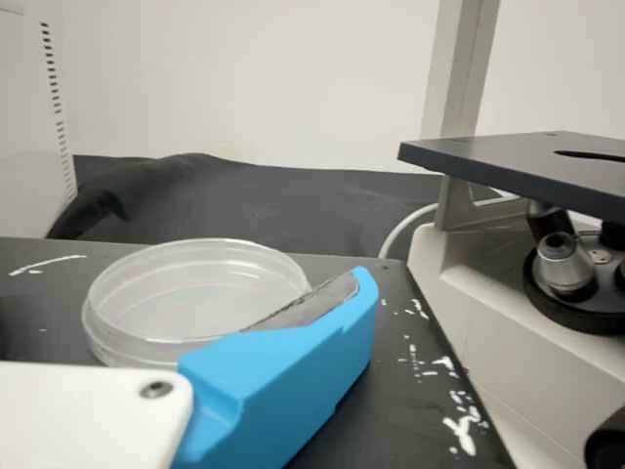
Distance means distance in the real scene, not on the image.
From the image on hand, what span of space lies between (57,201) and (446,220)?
57.8 centimetres

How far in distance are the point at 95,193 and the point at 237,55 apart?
17.53 inches

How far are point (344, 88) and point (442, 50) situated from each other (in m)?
0.655

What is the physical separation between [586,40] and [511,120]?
0.624ft

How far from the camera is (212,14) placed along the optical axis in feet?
3.000

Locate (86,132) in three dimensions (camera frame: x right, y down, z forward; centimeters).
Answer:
(-56.5, -25.2, 107.1)

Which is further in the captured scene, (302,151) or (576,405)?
(302,151)

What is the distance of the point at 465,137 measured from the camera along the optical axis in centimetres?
32.6

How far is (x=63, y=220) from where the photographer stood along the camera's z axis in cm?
66.2

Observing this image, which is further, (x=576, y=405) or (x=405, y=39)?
(x=405, y=39)

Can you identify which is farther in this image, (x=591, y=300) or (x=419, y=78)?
(x=419, y=78)

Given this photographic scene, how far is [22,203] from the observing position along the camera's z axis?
55.3cm

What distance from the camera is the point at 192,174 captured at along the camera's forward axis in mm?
807

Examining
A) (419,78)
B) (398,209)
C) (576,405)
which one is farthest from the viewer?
(419,78)

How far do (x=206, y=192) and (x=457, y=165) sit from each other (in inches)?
21.84

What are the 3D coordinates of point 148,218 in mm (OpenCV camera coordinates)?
(-255, -23, 663)

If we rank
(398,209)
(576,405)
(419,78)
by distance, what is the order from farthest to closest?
(419,78)
(398,209)
(576,405)

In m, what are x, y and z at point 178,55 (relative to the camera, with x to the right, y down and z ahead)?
(-0.302, -0.400, 0.962)

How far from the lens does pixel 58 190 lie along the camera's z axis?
0.645m

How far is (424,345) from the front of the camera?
173 mm

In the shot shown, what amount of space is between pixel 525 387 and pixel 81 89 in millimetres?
1104

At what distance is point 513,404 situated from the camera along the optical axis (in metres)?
0.303

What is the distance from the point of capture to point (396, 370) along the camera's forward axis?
0.515 feet
